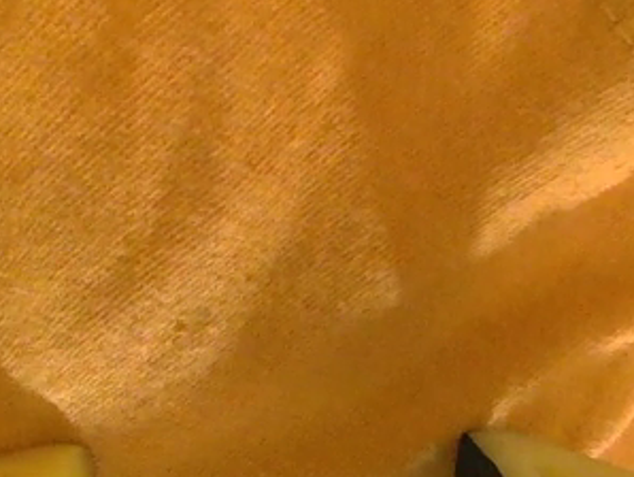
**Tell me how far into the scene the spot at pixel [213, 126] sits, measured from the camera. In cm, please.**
7.4 centimetres

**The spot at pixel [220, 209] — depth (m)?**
0.079 metres

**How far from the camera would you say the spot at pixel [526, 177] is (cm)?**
8.6 centimetres

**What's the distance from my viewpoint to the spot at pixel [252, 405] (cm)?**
9.2 centimetres

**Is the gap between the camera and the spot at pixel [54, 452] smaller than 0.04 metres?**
nope

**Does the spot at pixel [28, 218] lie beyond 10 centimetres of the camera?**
nope

